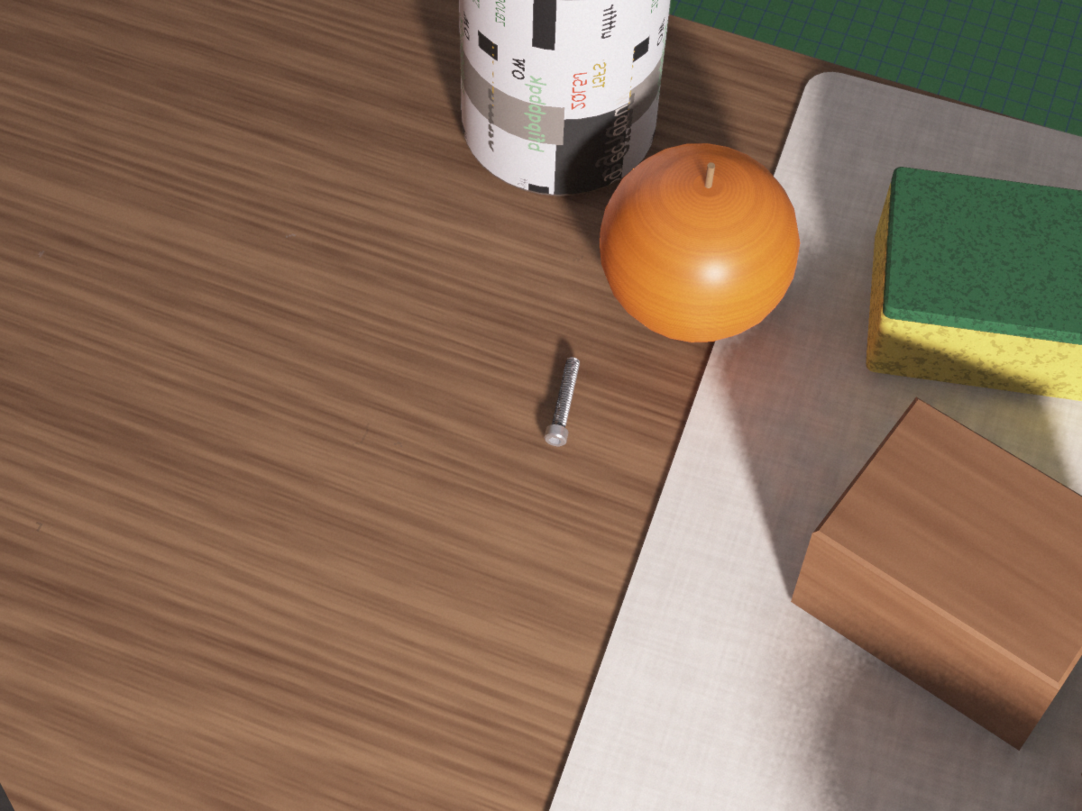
Distance from the surface at [1081, 560] to the bolt at [563, 405]?
Answer: 180mm
Give me the range from the camera to the block at [955, 571].
Answer: 546mm
Next, the distance between the surface at [809, 531] and the surface at [598, 11].
Answer: 185mm
is the surface at [318, 687] more distant from the lens than the surface at [1035, 92]
Yes or no?
Answer: no
Measure how far the block at [955, 571] and the surface at [829, 698] are from each other.
Answer: 62mm
Depth to the surface at [1081, 560], please.
Answer: 549mm
please estimate depth for the surface at [932, 296]
Answer: 612mm
